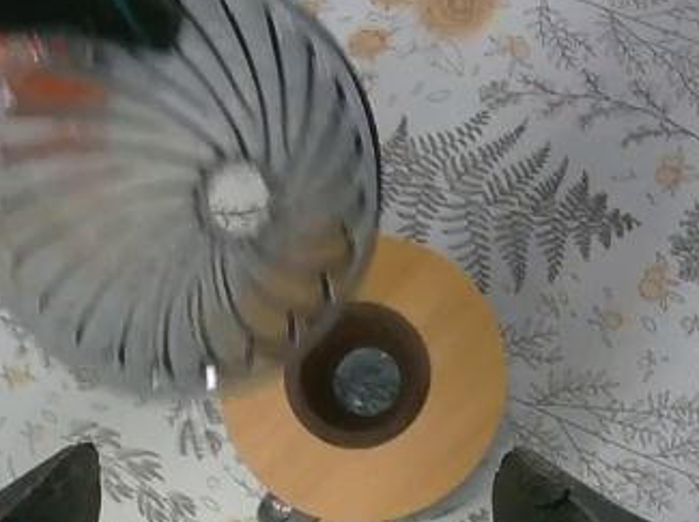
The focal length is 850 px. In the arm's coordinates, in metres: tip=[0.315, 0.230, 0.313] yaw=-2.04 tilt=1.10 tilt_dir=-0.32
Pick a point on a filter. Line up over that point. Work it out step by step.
Filter: pixel (177, 203)
Where the gripper would land: (428, 502)
Gap right in the image ≈ -0.052 m
Gap up in the image ≈ 0.081 m
Image right, in the arm's axes = (cos(yaw), sin(yaw)) = (cos(-2.04), sin(-2.04)) = (-0.452, -0.892)
Image up, in the arm's axes = (-sin(yaw), cos(yaw)) = (0.892, -0.452)
Move = gap right * image right + gap up * image up = -0.052 * (-0.452, -0.892) + 0.081 * (0.892, -0.452) = (0.096, 0.010) m
New position = tip + move = (0.315, 0.230) + (0.096, 0.010) = (0.411, 0.240) m
Length of the move = sqrt(0.096^2 + 0.010^2) = 0.097 m
Lined up before the move (within 0.02 m)? 0.097 >= 0.02, so no
